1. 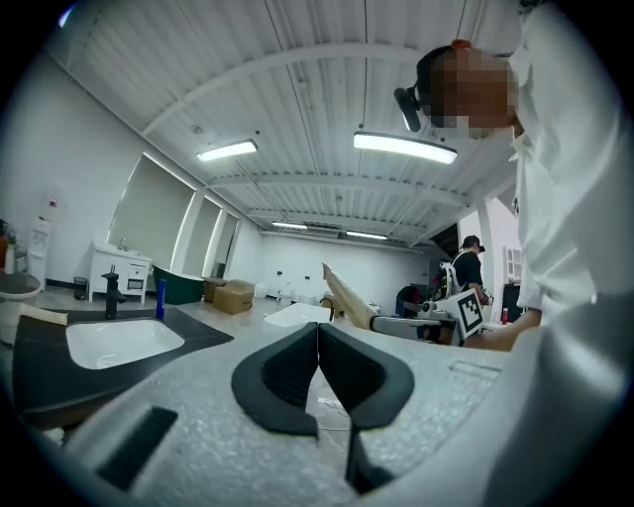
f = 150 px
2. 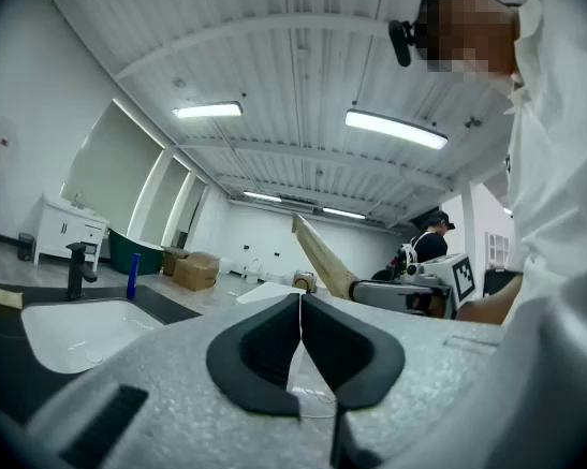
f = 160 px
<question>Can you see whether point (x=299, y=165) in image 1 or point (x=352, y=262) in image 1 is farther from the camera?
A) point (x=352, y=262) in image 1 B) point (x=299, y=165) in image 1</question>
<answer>A) point (x=352, y=262) in image 1</answer>
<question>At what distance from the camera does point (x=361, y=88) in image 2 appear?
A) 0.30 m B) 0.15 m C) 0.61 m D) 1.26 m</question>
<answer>D) 1.26 m</answer>
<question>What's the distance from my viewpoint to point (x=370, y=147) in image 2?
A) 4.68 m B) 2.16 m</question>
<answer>B) 2.16 m</answer>
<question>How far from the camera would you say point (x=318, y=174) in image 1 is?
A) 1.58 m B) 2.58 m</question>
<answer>B) 2.58 m</answer>
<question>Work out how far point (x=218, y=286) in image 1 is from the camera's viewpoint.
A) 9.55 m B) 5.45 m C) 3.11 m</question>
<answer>C) 3.11 m</answer>
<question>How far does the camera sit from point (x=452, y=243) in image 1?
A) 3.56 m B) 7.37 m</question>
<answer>A) 3.56 m</answer>
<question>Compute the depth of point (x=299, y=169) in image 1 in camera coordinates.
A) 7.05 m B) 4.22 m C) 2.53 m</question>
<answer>C) 2.53 m</answer>
